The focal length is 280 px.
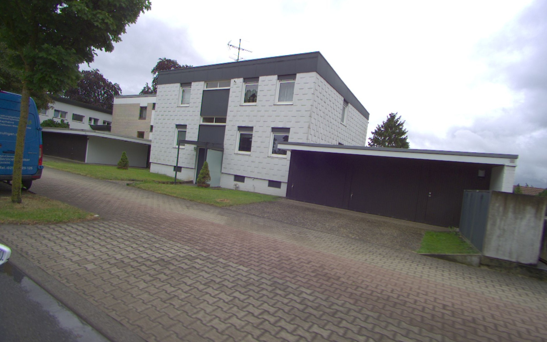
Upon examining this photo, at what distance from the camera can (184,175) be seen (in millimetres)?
18940

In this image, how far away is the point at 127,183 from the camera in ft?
43.6

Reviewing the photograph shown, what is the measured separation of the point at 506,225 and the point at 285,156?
10455 mm

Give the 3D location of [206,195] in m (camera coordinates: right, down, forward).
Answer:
(-2.70, 0.63, 11.08)

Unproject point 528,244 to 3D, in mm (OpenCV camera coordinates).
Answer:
(4694, 1183, 5210)

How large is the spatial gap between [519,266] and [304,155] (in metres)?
8.40

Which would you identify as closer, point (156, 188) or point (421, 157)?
point (421, 157)

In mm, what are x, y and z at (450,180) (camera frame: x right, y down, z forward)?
(6040, 68, 9657)

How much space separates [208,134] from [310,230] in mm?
12335

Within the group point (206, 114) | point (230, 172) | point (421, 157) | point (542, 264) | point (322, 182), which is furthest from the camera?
point (206, 114)

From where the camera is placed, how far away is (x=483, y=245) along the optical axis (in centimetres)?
563

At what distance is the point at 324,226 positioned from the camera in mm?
7974

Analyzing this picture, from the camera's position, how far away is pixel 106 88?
208 ft

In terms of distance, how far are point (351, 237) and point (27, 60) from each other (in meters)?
8.10

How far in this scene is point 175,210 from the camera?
7.93 metres

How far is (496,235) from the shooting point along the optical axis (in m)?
5.42

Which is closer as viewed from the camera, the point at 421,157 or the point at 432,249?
the point at 432,249

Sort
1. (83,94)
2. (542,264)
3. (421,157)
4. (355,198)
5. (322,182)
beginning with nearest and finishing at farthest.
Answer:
(542,264)
(421,157)
(355,198)
(322,182)
(83,94)

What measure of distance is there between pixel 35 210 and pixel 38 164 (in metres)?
2.44

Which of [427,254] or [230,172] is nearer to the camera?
[427,254]

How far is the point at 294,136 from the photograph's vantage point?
14.5 m

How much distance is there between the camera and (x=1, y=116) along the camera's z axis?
278 inches

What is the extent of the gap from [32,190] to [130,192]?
269cm
